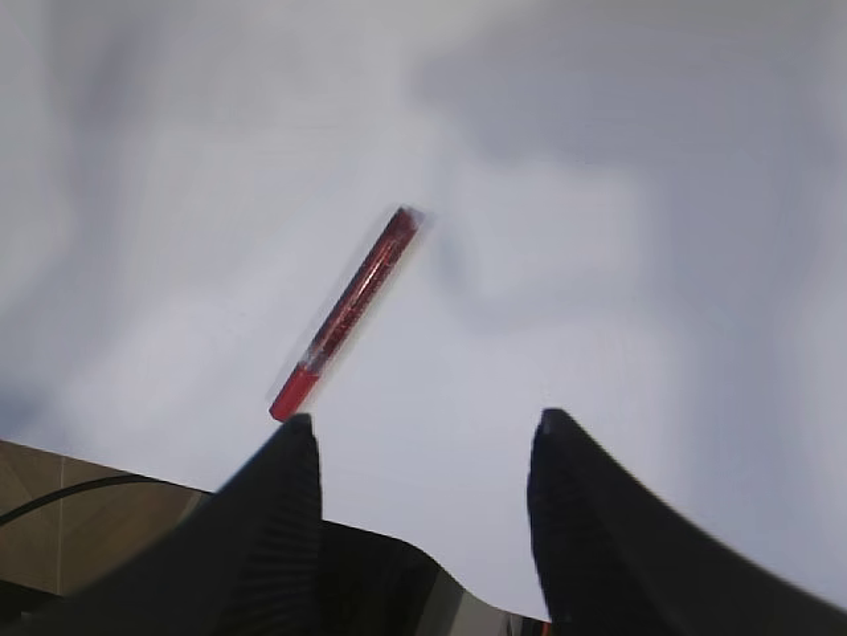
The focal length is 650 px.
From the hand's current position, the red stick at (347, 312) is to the left.
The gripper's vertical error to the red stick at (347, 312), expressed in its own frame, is 71 mm down.
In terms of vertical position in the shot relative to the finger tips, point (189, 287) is further up.
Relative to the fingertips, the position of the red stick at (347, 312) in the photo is higher.
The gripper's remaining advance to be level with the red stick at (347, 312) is 197 mm.
